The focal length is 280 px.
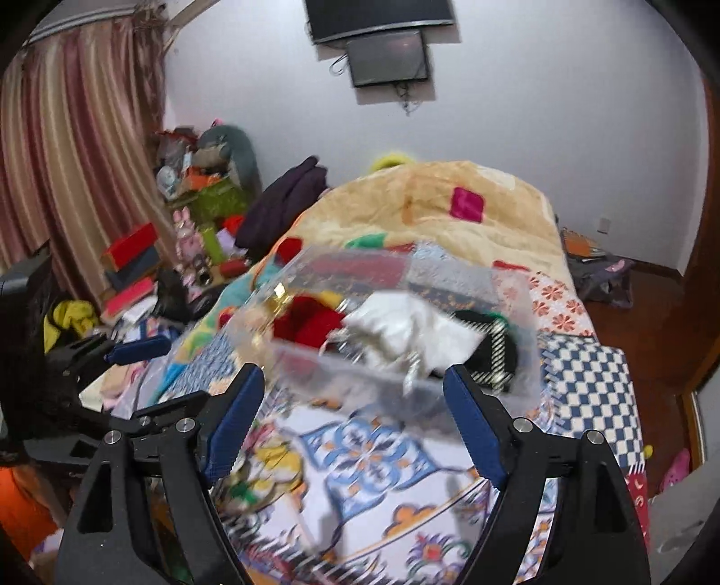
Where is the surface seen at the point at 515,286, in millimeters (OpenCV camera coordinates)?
(172, -13, 256)

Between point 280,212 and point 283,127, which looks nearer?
point 280,212

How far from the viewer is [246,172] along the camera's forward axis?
1545 millimetres

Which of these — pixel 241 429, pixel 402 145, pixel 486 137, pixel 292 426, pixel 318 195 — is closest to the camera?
pixel 241 429

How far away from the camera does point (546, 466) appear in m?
0.051

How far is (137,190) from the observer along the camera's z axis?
128.7 cm

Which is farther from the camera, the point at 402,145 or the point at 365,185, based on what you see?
the point at 402,145

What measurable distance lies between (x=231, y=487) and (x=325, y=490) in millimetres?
75

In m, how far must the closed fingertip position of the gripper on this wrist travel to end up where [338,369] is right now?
0.064

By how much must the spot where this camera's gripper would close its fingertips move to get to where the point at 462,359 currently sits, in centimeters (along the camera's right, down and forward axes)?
(8.2, 0.9, 6.3)

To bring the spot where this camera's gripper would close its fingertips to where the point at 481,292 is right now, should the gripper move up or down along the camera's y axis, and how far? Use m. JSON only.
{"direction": "up", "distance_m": 0.043}

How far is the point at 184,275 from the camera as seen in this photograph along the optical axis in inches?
38.99

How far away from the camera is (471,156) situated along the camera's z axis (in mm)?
1199

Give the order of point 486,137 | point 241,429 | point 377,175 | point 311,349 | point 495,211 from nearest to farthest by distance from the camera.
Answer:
point 241,429 < point 311,349 < point 495,211 < point 377,175 < point 486,137

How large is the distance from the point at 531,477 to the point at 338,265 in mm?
303

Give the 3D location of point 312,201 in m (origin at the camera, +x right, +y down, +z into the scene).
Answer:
(-0.125, -0.312, 0.858)

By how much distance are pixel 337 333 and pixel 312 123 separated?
152.1cm

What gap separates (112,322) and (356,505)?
984 mm

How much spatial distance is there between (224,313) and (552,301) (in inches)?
25.25

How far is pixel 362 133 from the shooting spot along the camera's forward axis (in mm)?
1318

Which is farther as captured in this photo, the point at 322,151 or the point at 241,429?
the point at 322,151

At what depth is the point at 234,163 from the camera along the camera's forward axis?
4.863 ft

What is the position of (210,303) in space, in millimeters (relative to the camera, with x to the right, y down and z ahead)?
(-396, 15, 710)

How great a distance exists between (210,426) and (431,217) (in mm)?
638

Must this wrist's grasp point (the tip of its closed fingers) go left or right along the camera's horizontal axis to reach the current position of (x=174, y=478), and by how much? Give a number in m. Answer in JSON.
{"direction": "left", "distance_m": 0.047}

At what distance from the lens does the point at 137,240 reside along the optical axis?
90.8 cm

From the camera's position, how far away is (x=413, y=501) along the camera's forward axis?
16.3 centimetres
